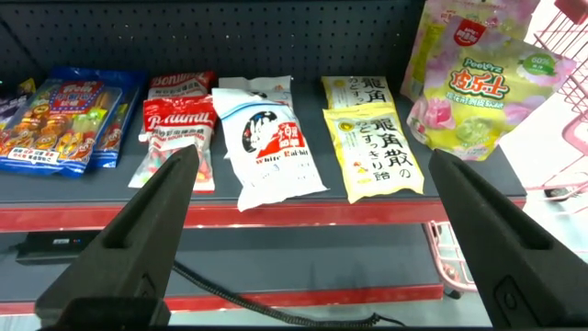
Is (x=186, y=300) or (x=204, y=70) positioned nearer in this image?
(x=204, y=70)

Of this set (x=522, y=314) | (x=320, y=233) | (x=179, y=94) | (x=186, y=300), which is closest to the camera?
(x=522, y=314)

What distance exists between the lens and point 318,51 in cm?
56.1

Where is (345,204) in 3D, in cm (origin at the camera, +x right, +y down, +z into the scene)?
(8.2, 5.0, 44.8)

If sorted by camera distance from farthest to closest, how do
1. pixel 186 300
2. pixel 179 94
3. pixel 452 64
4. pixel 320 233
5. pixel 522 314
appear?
pixel 320 233, pixel 186 300, pixel 179 94, pixel 452 64, pixel 522 314

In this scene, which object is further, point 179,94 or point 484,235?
point 179,94

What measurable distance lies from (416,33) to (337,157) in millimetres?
248

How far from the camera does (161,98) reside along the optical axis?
52.0 cm

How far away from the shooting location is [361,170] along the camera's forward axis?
461 mm

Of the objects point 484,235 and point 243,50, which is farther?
point 243,50

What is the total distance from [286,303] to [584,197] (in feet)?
3.18

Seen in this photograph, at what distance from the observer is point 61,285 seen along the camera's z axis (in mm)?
68

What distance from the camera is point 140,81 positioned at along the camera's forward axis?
57.4 cm

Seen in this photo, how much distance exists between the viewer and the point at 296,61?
575 mm

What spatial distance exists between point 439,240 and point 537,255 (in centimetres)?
81.2

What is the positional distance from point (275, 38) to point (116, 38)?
0.28m

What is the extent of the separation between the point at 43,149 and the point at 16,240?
0.55m

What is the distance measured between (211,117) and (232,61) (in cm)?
13.8

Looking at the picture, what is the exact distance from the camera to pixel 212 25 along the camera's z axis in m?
0.52

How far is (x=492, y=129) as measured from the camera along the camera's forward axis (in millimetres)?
450

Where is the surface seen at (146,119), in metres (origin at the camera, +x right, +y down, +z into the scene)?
(-0.237, -0.085, 0.499)

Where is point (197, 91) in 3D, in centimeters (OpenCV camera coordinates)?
(-16.7, -14.4, 54.9)

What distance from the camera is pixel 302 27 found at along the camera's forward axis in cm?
52.4
